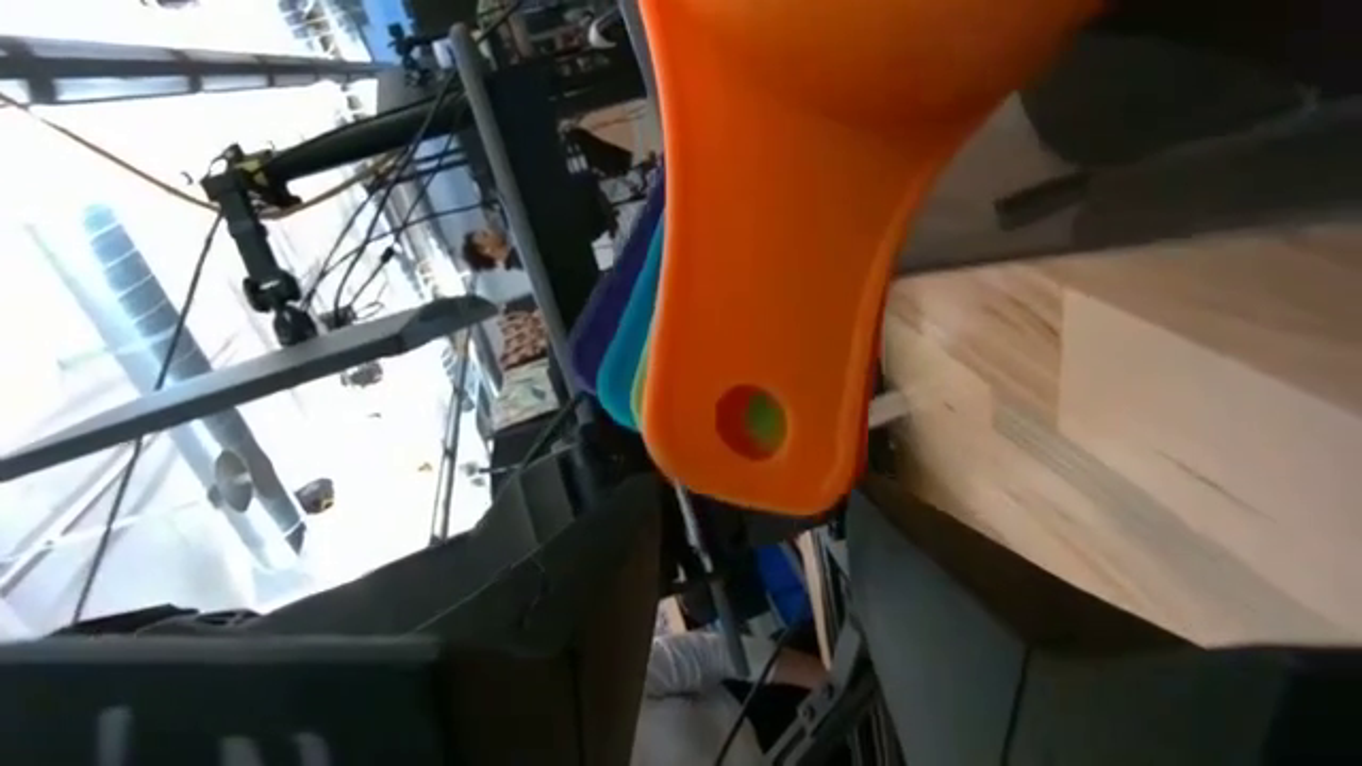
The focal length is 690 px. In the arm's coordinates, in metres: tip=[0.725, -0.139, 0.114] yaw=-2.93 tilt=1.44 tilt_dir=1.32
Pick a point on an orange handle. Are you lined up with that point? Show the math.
Orange handle: at (743, 415)
Going straight down, the gripper lands at: (1293, 350)
Offset right in the image ≈ -0.013 m
Offset up in the image ≈ 0.021 m (measured parallel to the ground, though from here the point appears below the landing spot)
Image right, in the arm's axes = (cos(yaw), sin(yaw)) = (cos(-2.93), sin(-2.93)) = (-0.978, -0.210)
Image up, in the arm's axes = (-sin(yaw), cos(yaw)) = (0.210, -0.978)
Move = offset right × image right + offset up × image up = -0.013 × (-0.978, -0.210) + 0.021 × (0.210, -0.978) = (0.017, -0.018) m
Goal = tip + move = (0.725, -0.139) + (0.017, -0.018) = (0.742, -0.157) m
Length of the move = √(0.017² + (-0.018)²) = 0.025 m
Lined up (within 0.02 m)? 0.025 ≥ 0.02, so no
